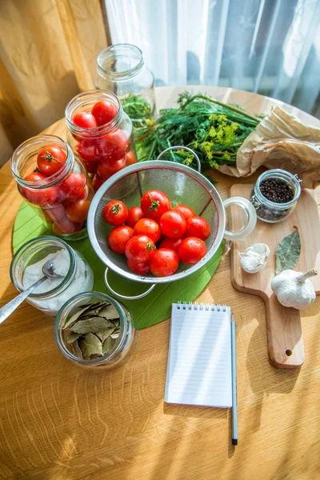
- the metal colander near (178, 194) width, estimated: 20.7 cm.
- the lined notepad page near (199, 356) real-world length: 14.0 cm.
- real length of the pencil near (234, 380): 17.1 cm.
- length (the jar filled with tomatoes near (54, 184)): 16.3 cm.
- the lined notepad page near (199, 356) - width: 8.7 cm.
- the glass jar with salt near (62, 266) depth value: 63.8 cm.
